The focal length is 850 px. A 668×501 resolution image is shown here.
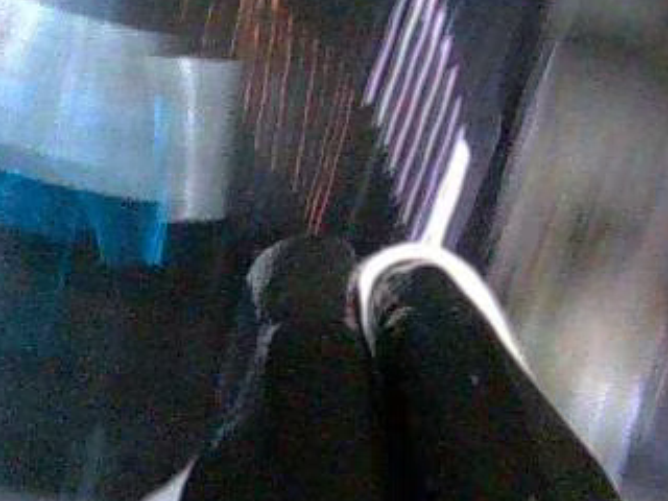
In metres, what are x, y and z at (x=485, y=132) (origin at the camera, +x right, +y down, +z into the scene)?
(0.079, -0.062, 0.447)

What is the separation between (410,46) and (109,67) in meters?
0.152

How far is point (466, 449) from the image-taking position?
6.3cm

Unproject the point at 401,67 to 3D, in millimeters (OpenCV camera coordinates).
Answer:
(34, -94, 431)

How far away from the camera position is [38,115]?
0.380 meters

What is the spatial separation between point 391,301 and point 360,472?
0.023 metres

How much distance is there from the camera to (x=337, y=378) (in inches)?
2.69

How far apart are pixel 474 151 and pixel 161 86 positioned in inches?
6.54

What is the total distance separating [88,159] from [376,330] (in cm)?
33.5

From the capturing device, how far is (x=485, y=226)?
0.457 metres

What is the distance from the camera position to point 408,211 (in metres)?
0.437

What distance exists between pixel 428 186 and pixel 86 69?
0.181 metres

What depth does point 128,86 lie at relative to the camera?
390 millimetres

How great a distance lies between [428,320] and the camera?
0.076 metres

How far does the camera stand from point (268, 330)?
0.242ft

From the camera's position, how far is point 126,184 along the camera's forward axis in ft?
1.298

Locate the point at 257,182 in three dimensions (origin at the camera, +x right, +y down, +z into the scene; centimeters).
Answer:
(-3.8, -3.4, 41.6)
